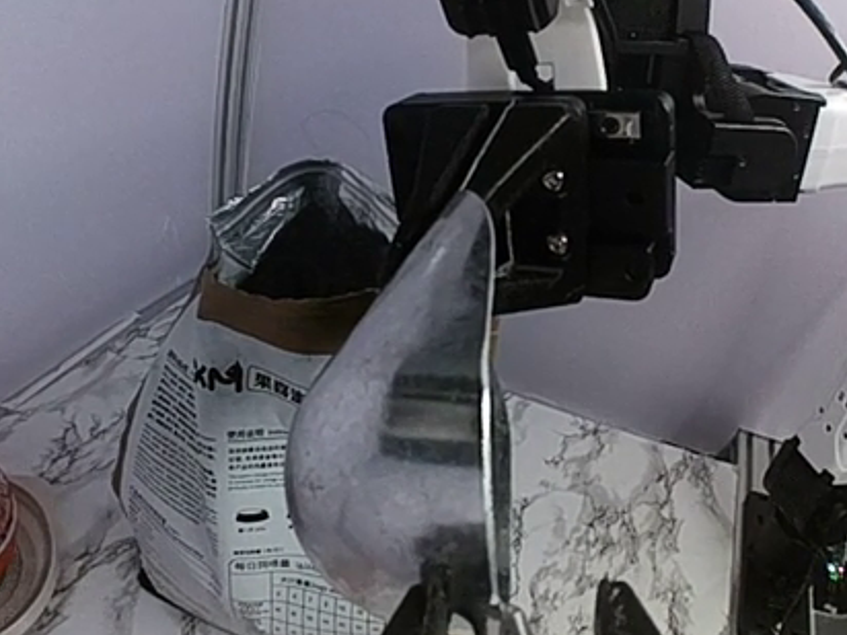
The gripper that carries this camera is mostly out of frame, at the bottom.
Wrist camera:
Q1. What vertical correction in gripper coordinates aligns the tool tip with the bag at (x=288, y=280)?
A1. down: 10.1 centimeters

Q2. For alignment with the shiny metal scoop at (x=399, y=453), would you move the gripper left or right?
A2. left

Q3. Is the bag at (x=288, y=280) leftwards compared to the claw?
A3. yep

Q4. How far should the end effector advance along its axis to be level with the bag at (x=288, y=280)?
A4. 30.5 centimeters

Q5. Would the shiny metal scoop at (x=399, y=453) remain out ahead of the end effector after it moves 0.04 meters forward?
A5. nope

